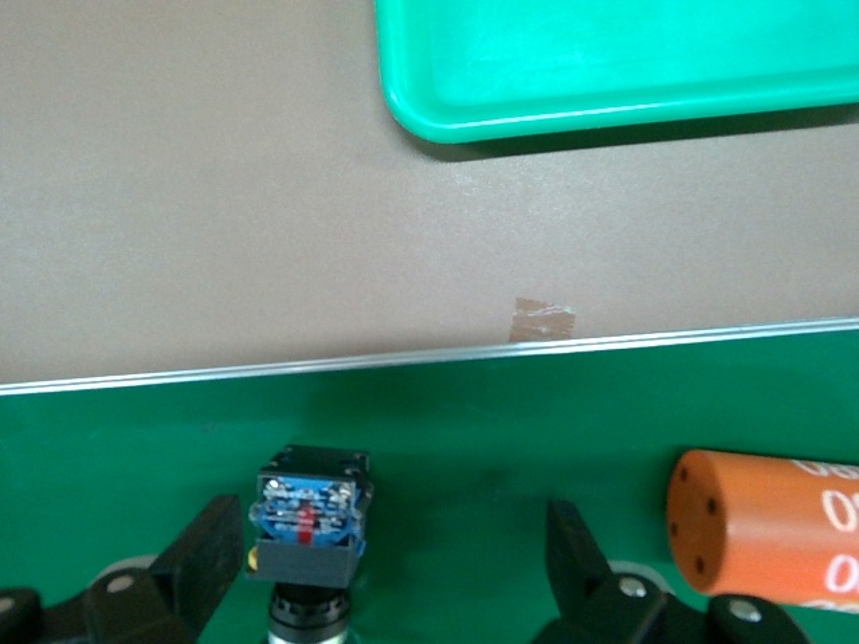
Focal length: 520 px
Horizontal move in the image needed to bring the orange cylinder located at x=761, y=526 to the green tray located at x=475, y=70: left.
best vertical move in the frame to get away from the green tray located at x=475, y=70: down
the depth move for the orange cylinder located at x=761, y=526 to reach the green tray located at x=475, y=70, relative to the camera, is farther
